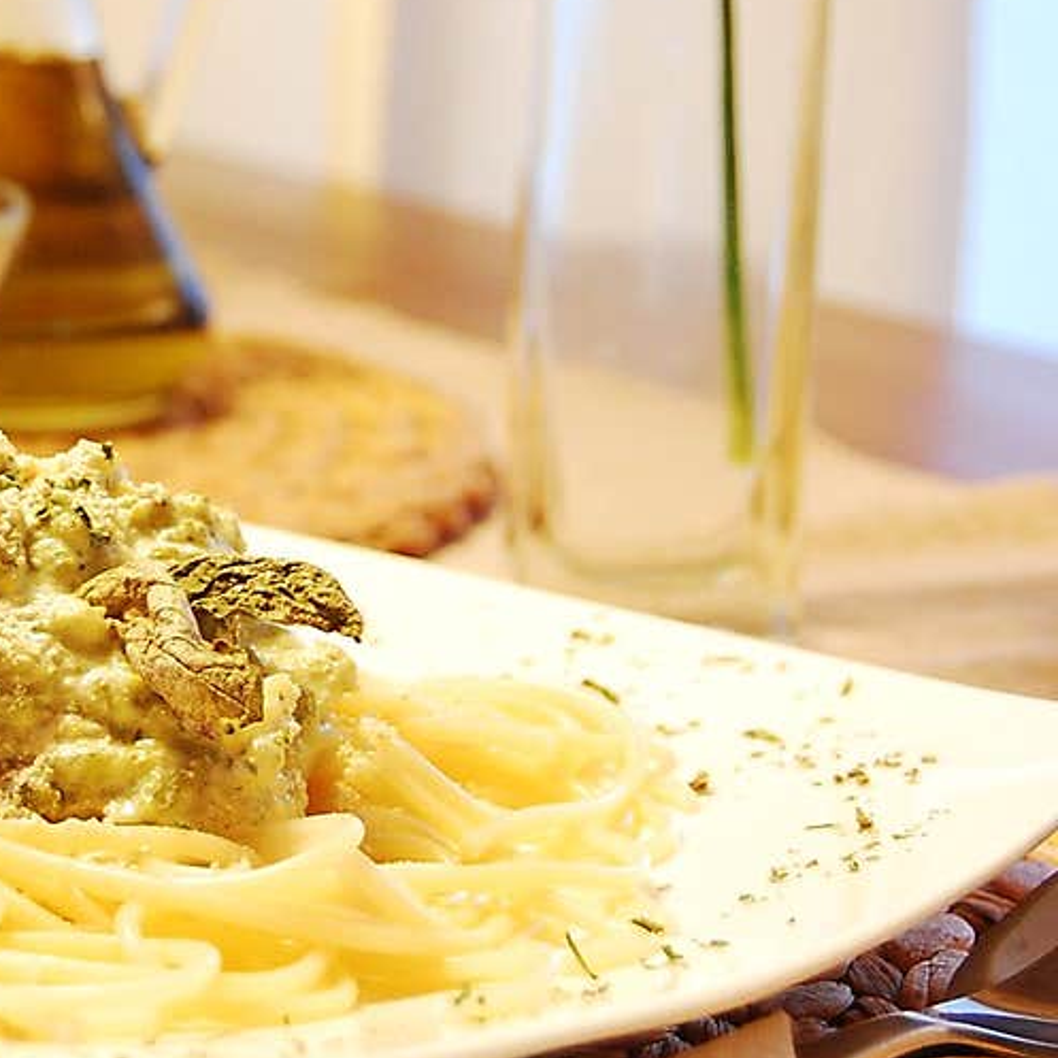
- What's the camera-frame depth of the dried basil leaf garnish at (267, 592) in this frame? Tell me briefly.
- Close to 74.8 cm.
